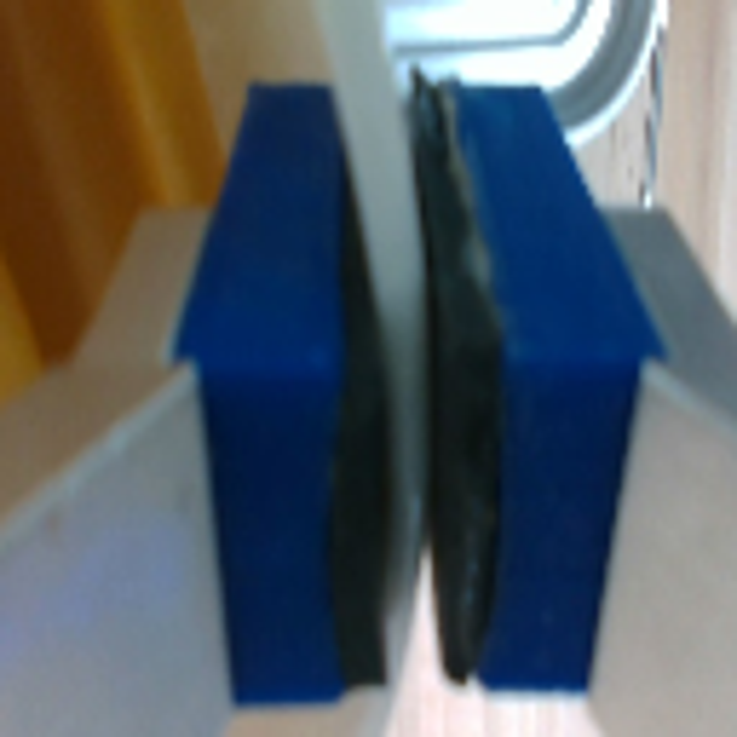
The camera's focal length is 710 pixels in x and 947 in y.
### Figure out the depth difference between point column 411, row 699 and the closer point column 670, row 175
(Unit: mm)
approximately 53 millimetres

### Now find how far point column 613, row 141 is from point column 544, row 705. (Unit: mm)
approximately 206 millimetres

### What distance separates point column 417, row 665 from the camera, in mm?
approximately 350 millimetres

### What's nearer the camera in this picture, point column 544, row 705 or point column 613, row 141?
point column 613, row 141

### Point column 417, row 665 and point column 607, row 141: distance, in mm?
approximately 202 millimetres

### What's the camera's distance to point column 716, row 37, in mm?
approximately 293 millimetres

### What depth would a depth sensor at the camera report for point column 607, row 141, in mm?
approximately 290 millimetres

